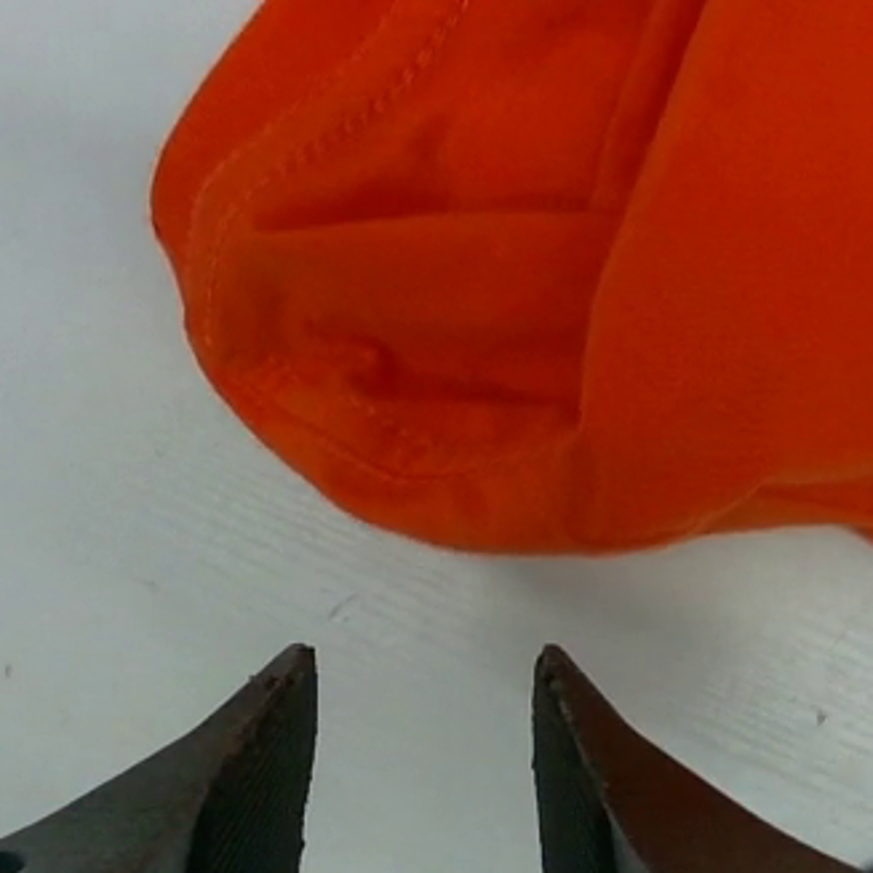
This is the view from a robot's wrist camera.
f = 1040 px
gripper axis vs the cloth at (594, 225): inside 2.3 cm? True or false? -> false
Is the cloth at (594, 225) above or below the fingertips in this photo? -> above
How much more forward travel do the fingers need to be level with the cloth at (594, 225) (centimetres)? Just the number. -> 6.9
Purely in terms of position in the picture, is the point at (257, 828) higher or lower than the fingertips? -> lower
